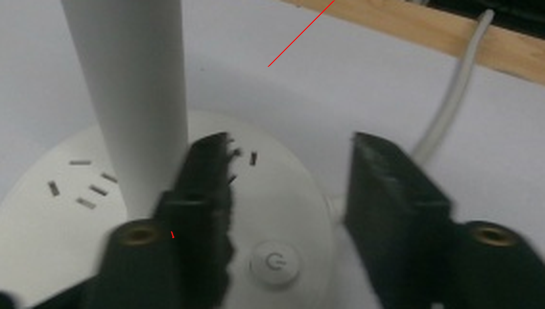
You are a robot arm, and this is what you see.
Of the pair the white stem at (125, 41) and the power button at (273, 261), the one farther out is the power button.
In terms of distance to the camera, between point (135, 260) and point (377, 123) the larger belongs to point (377, 123).
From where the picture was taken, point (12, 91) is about 21.4 cm away.
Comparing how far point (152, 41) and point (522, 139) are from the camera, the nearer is point (152, 41).
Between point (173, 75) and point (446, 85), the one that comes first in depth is point (173, 75).
